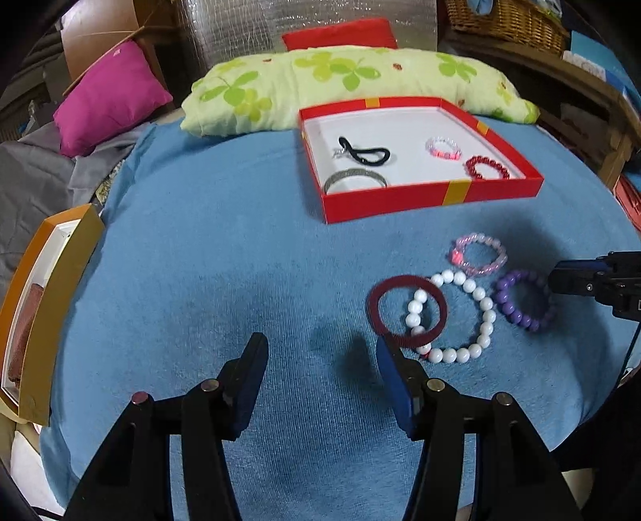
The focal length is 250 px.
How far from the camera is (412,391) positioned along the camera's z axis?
7.7cm

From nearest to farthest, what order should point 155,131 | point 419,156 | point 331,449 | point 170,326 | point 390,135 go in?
point 331,449, point 170,326, point 419,156, point 390,135, point 155,131

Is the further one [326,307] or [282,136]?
[282,136]

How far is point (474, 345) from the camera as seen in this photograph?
13.0 cm

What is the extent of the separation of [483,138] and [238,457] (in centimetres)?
45.9

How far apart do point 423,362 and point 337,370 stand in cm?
5.3

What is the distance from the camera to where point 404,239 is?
0.19 meters

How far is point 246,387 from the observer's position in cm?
8.2

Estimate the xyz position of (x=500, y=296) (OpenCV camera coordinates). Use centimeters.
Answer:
(12.9, 1.6, 14.1)

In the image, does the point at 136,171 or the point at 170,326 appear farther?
the point at 136,171

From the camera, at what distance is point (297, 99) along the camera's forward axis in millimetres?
341

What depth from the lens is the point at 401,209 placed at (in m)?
0.21

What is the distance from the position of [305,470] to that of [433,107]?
528 mm

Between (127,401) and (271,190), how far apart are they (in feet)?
0.84

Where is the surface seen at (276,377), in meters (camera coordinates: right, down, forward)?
(-0.028, 0.064, 0.143)

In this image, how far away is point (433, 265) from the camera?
6.72 inches

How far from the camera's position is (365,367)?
5.47 inches

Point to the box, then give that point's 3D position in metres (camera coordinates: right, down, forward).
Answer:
(433, 196), at (0.101, -0.070, 0.196)
